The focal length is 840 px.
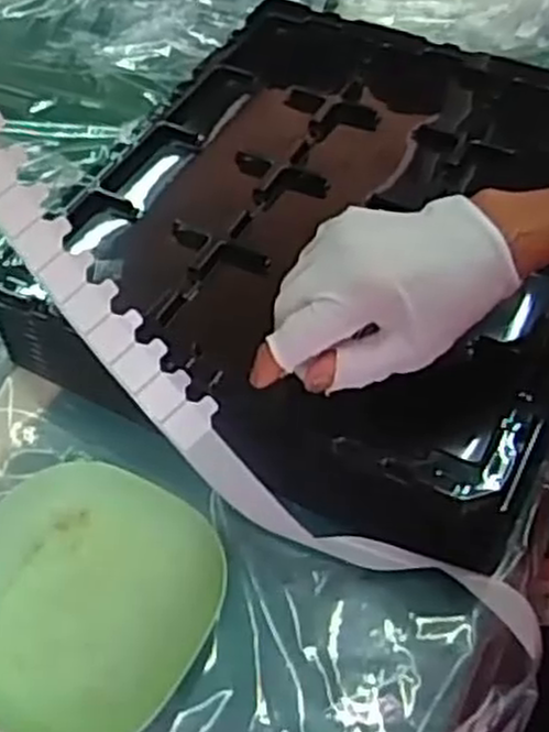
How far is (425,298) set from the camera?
1.336 ft

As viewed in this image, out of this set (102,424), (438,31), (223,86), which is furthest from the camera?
(438,31)

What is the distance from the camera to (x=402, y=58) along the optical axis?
0.66 metres

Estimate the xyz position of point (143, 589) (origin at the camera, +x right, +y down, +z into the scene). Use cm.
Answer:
(-7.4, 12.5, 48.5)

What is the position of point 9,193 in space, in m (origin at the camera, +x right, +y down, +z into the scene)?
(-0.124, -0.081, 0.387)

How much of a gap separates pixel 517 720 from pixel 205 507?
0.19m

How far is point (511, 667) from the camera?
45.2 centimetres

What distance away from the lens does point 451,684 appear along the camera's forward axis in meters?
0.44

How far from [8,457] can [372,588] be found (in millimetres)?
231

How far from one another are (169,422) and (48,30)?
60.4 centimetres

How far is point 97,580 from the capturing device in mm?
486

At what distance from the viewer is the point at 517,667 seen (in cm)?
45.3

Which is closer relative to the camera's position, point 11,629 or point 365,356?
point 365,356

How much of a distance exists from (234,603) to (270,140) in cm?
33.7

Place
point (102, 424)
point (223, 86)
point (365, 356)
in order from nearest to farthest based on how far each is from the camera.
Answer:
point (365, 356) < point (102, 424) < point (223, 86)

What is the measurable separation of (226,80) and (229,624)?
40.4 cm

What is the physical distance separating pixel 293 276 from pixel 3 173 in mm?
150

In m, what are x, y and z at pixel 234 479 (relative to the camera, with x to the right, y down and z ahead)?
(-0.021, 0.058, 0.443)

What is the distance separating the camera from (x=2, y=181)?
38.2cm

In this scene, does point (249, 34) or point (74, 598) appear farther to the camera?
point (249, 34)

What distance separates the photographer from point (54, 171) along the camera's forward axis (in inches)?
27.94

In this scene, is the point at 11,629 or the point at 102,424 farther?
the point at 102,424

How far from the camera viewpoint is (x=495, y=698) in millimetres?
445
